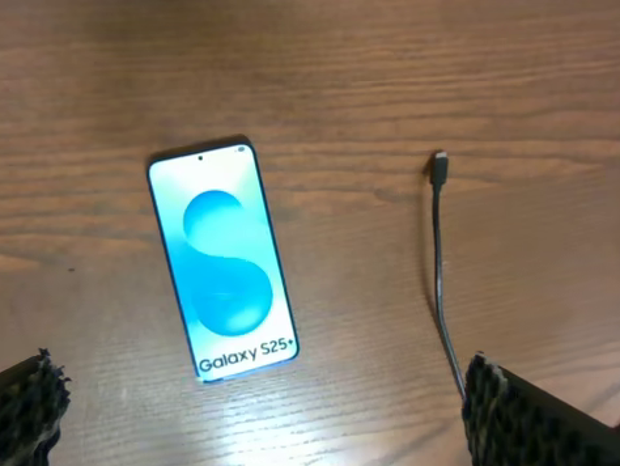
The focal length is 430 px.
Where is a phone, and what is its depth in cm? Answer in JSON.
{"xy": [206, 183], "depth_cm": 29.0}
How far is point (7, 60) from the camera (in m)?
0.274
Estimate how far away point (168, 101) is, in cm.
29.3
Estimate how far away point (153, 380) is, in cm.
29.6
